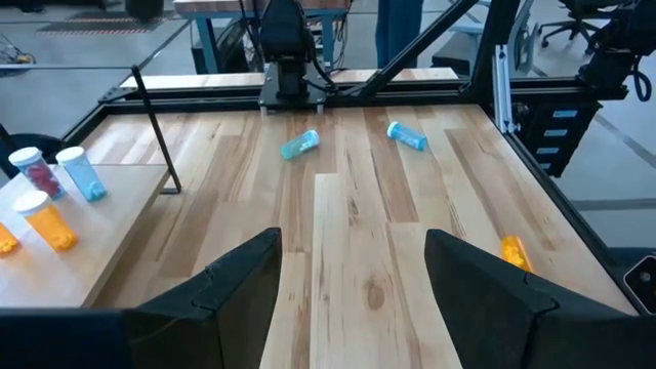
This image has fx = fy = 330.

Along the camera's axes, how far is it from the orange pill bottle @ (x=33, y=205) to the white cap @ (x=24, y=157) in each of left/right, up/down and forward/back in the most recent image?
56 millimeters left, 49 millimeters up and 51 millimeters forward
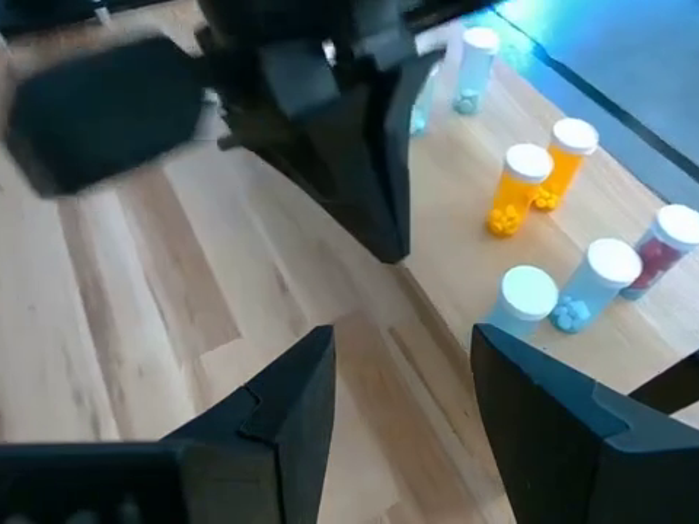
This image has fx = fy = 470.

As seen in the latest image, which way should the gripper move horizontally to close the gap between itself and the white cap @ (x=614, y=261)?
right
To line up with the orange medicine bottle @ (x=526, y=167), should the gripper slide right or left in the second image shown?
right
